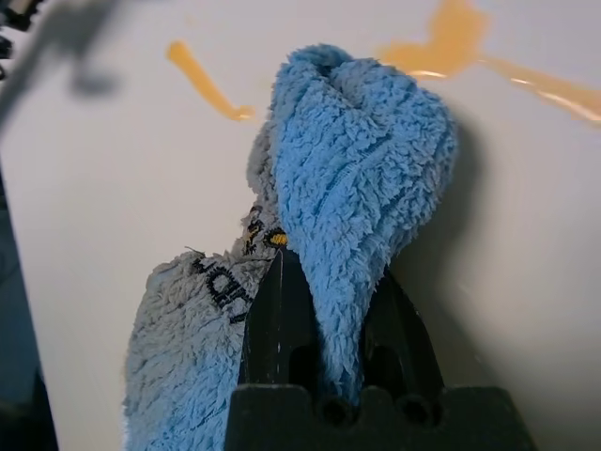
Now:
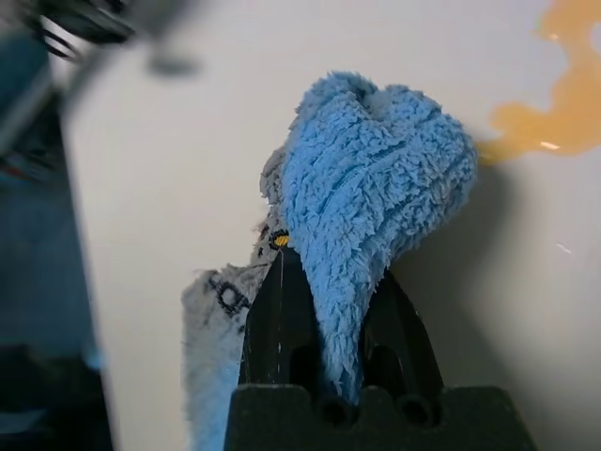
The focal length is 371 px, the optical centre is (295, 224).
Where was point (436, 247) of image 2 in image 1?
hidden
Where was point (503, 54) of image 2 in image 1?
out of view
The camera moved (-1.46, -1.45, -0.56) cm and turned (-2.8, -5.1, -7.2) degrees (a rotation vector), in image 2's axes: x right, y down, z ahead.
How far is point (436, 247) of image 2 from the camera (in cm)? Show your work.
Match in image 1: hidden, so can't triangulate
Depth by eye ≈ 14.0 cm
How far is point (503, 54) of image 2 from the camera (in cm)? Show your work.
Match in image 1: out of view, so can't triangulate
Depth by eye ≈ 14.8 cm
